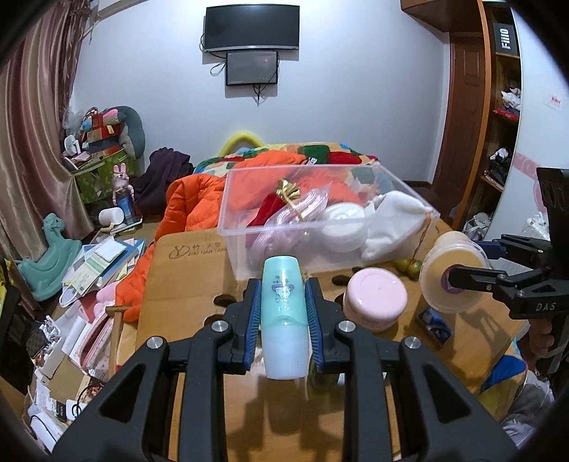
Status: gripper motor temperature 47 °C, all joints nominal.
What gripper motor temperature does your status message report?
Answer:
47 °C
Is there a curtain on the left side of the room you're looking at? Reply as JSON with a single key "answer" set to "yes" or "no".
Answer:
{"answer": "yes"}
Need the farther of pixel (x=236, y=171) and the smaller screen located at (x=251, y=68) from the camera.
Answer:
The smaller screen located at (x=251, y=68).
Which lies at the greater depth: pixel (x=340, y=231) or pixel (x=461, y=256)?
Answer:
Pixel (x=340, y=231).
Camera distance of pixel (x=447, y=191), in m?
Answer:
1.913 m.
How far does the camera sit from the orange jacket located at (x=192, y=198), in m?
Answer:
0.466 m.
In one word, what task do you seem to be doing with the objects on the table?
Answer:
Sorting
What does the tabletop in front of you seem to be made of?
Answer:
The tabletop seems to be made of wood.
